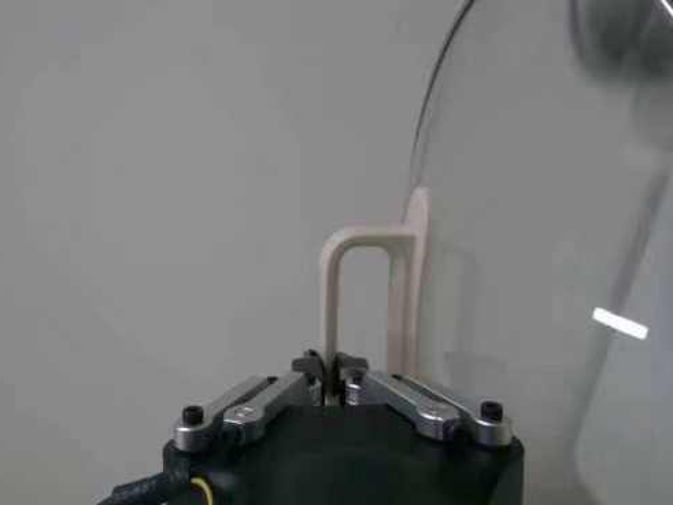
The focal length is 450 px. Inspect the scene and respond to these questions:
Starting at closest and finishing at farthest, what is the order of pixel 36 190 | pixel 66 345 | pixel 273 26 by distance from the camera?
pixel 273 26 < pixel 36 190 < pixel 66 345

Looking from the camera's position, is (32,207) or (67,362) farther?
(67,362)

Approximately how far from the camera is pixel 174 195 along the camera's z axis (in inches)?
21.38

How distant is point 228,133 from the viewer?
1.717ft

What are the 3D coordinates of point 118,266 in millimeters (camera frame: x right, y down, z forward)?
(-286, 19, 568)

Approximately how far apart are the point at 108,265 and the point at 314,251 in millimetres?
272

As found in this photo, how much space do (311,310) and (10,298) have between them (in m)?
0.419

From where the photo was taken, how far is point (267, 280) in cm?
56.7

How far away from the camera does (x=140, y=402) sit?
617 millimetres

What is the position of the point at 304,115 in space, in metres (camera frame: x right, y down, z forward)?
(-0.037, -0.156, 0.516)

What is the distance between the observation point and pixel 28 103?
52.2cm

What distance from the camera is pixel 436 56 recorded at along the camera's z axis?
0.497 metres

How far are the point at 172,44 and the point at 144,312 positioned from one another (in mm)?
334

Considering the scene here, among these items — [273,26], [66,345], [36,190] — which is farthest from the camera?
[66,345]

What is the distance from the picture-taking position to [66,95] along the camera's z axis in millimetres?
518

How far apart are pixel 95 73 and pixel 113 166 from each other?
109 millimetres

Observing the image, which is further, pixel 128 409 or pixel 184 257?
pixel 128 409

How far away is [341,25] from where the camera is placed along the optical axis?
1.614 feet

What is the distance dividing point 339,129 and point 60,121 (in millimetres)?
340

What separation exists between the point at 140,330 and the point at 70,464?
0.875ft

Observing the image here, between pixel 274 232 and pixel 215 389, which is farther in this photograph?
pixel 215 389

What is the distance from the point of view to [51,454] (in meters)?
0.648

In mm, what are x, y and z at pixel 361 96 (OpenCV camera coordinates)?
(27, -174, 510)
